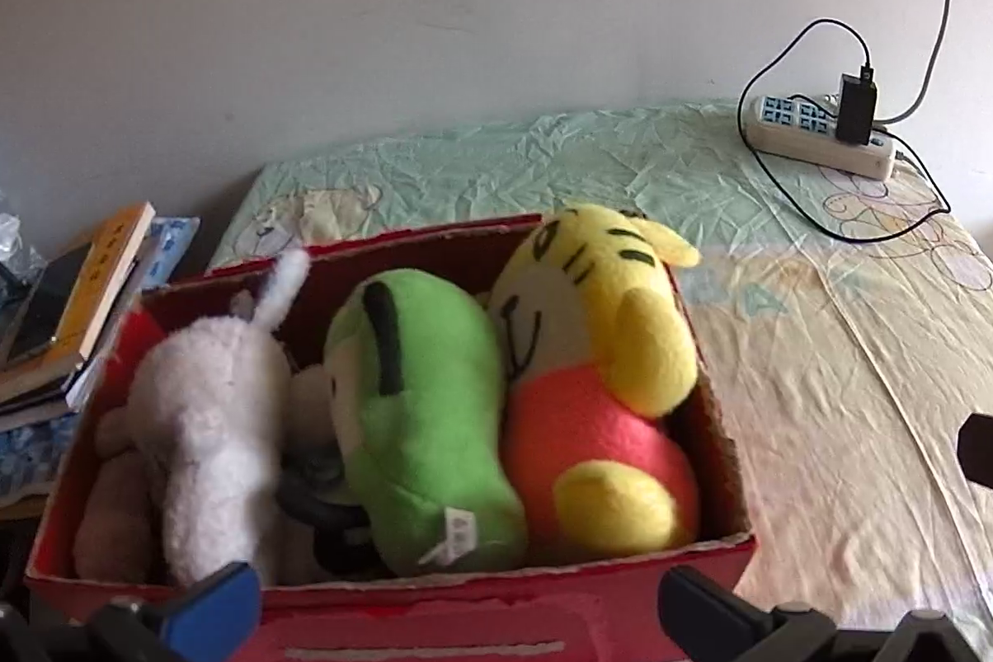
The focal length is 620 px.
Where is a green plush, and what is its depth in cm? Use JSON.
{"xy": [415, 368], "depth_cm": 21.5}
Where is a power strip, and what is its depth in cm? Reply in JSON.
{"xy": [782, 126], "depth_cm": 52.1}
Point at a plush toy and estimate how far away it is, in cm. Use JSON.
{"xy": [599, 349], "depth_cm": 22.6}
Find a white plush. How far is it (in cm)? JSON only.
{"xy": [186, 375], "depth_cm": 22.0}
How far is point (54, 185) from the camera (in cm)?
68.3
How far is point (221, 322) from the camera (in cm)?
24.1
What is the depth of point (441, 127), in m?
0.668
